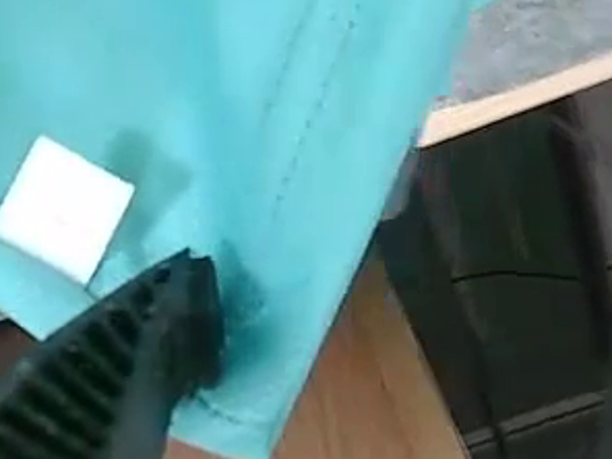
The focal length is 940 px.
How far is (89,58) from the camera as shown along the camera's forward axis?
192mm

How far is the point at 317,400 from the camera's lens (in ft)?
1.128

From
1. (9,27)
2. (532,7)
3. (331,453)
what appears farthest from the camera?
(331,453)

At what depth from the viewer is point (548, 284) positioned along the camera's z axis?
1.129 meters

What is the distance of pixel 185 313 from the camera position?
12.7cm

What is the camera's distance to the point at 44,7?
189 mm

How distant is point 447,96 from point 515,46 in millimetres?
21

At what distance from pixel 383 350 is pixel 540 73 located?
147 millimetres

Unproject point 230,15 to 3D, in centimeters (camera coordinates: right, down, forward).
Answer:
(-1.5, -4.2, 18.0)

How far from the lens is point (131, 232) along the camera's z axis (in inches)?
7.74

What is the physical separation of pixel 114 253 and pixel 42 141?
0.028 m

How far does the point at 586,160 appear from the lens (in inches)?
38.94

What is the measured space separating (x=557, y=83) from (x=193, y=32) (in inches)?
4.29

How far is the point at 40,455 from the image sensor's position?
96mm

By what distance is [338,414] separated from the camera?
0.334 m

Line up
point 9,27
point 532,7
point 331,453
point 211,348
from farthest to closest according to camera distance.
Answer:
point 331,453 → point 532,7 → point 9,27 → point 211,348

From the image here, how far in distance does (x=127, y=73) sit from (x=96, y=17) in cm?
1.3

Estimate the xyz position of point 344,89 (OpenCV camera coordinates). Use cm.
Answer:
(0.7, -2.5, 17.0)

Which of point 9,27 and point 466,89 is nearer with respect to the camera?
point 9,27

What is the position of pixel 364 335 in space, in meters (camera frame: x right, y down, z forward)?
(0.023, 0.041, 0.370)

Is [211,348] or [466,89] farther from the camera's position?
[466,89]

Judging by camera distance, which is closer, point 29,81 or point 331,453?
point 29,81

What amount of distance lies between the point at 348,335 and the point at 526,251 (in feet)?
2.527
